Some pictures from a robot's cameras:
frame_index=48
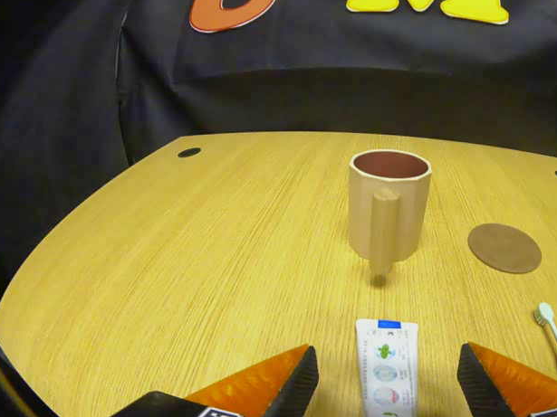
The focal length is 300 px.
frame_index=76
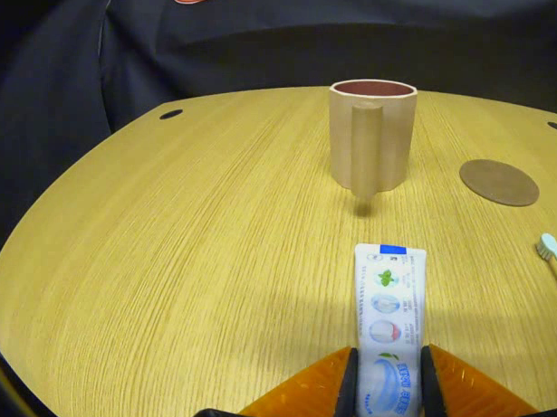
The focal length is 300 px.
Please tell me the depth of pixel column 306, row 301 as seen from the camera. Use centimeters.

roughly 17.2 cm

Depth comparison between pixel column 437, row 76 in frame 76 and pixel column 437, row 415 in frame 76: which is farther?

pixel column 437, row 76 in frame 76

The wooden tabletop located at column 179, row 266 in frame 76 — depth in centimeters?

roughly 21.8 cm

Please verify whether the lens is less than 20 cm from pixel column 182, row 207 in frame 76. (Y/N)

N

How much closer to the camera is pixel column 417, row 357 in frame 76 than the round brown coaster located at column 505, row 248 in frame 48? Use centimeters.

12.3 cm

